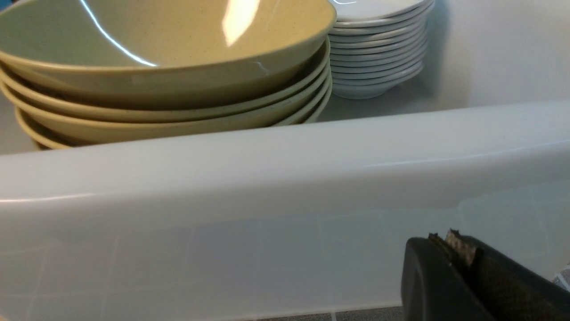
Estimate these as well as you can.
Please verify whether the lens is less than 400 mm from the bowls @ (169, 76).
=> yes
Find the distance between the point at (19, 222) and the camera. Measure in mm. Digits only.
=> 139
From where this photo was taken, how far away is the point at (179, 16), in mm? Digits only.
=> 362
How far would I have to move to get from the point at (151, 155) to the bowls @ (169, 76) in a straight line, in mm? Digits only.
=> 66
Tell me the distance from the camera to the point at (24, 122). Measure in mm. Digits only.
=> 248
From the camera, how far is the point at (14, 79), in mm? Digits only.
=> 223
Would you say the point at (442, 66) is behind the point at (90, 159), depth-wise, from the camera's view?
=> yes
